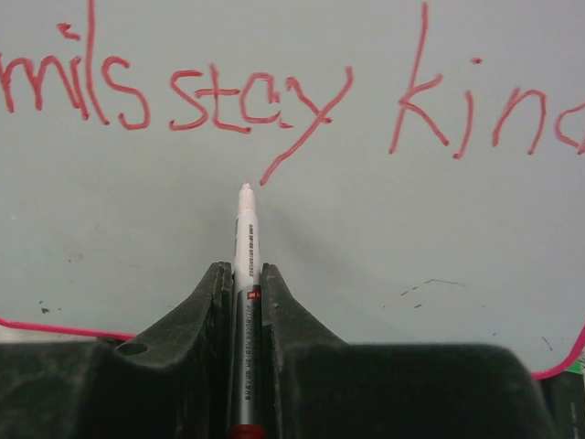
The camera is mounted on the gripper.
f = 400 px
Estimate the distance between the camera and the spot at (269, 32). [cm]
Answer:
18.8
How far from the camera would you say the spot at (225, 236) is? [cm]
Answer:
23.7
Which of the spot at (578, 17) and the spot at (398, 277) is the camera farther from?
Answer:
spot at (398, 277)
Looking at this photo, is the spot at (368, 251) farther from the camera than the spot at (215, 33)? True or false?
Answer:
True
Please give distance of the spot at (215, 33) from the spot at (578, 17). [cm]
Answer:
16.4
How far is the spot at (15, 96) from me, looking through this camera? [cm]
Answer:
20.3
